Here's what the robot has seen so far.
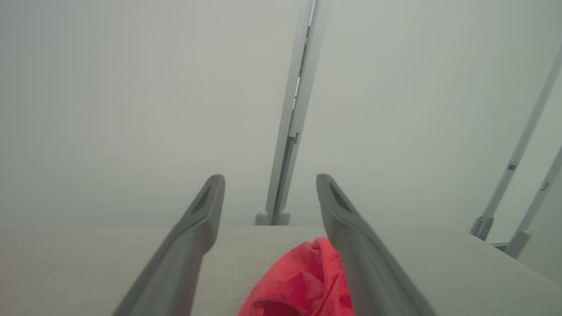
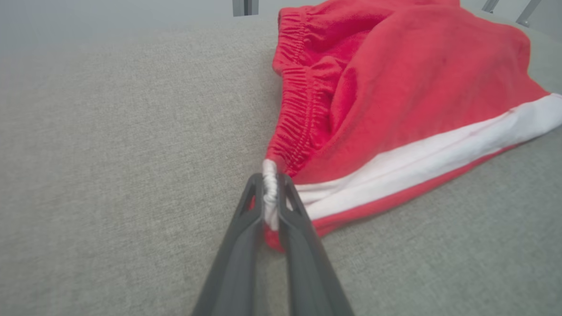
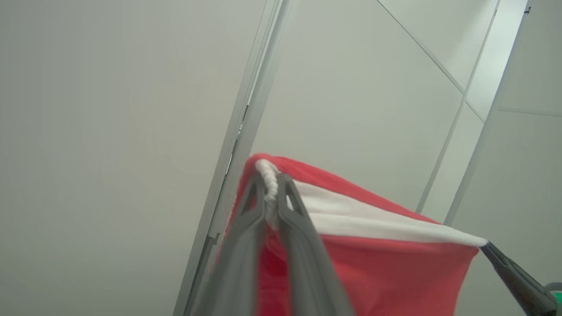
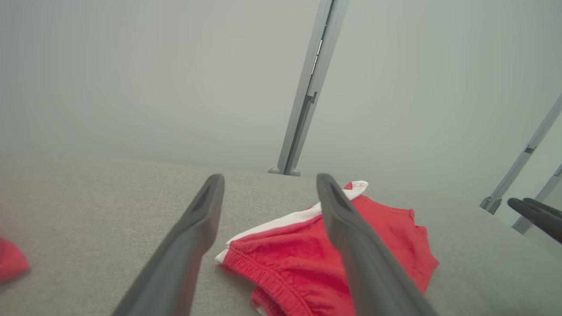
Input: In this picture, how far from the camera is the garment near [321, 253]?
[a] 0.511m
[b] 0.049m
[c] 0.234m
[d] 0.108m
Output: [c]
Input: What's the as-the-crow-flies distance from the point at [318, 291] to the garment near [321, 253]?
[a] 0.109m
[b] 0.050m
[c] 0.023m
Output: [b]
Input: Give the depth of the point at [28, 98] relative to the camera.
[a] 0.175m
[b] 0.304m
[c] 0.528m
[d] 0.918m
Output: [c]
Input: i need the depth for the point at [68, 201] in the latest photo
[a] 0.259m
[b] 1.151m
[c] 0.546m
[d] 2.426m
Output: [a]
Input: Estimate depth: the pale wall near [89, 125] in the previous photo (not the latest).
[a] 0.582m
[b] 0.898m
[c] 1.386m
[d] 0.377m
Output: [d]
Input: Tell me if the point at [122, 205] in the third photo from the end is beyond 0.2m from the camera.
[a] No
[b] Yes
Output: [a]
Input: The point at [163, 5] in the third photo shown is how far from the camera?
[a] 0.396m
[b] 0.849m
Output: [a]
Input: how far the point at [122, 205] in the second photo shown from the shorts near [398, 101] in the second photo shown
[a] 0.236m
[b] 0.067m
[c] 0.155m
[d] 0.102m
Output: [c]
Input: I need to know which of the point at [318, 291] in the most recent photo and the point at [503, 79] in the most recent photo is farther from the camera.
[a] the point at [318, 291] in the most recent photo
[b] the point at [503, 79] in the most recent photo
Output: [b]
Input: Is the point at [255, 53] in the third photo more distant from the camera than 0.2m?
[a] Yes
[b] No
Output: [a]
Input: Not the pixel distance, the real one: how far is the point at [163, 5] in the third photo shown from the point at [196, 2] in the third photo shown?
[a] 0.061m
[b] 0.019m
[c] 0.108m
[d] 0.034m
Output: [a]
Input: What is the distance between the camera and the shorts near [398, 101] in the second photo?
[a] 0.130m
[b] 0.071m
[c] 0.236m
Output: [a]
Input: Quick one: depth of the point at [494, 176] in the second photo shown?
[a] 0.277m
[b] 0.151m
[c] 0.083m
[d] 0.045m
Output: [b]
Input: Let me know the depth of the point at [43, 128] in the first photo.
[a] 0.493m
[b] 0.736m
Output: [a]
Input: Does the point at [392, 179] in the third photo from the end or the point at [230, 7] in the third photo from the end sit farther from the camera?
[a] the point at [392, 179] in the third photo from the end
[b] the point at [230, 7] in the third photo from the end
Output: [b]
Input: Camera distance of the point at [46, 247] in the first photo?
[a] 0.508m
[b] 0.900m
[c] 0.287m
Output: [c]
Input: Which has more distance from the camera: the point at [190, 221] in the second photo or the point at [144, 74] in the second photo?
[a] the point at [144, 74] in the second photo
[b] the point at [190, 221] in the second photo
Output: [a]
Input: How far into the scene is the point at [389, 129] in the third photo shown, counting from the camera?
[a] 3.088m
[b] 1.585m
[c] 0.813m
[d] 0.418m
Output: [c]
